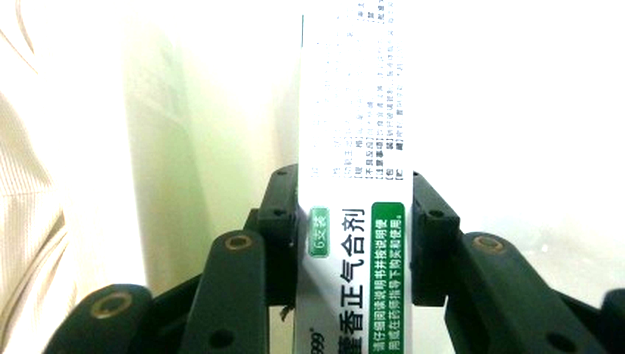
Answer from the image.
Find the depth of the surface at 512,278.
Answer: 6.3 centimetres
